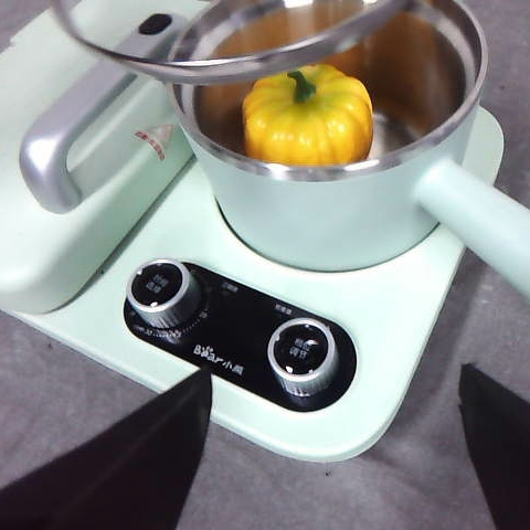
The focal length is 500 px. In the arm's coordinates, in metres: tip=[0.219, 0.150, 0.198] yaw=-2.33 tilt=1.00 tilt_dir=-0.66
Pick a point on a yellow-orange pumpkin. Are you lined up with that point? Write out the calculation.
Yellow-orange pumpkin: at (308, 116)
Spot straight below the gripper: (379, 511)
Gap right in the image ≈ -0.026 m
Gap up in the image ≈ 0.182 m
Image right, in the arm's axes = (cos(yaw), sin(yaw)) = (cos(-2.33), sin(-2.33)) = (-0.688, -0.725)
Image up, in the arm's axes = (-sin(yaw), cos(yaw)) = (0.725, -0.688)
Move = gap right × image right + gap up × image up = -0.026 × (-0.688, -0.725) + 0.182 × (0.725, -0.688) = (0.150, -0.106) m
New position = tip + move = (0.219, 0.150) + (0.150, -0.106) = (0.369, 0.044) m
Distance to move = √(0.150² + (-0.106)²) = 0.184 m
Lined up (within 0.02 m)? 0.184 ≥ 0.02, so no
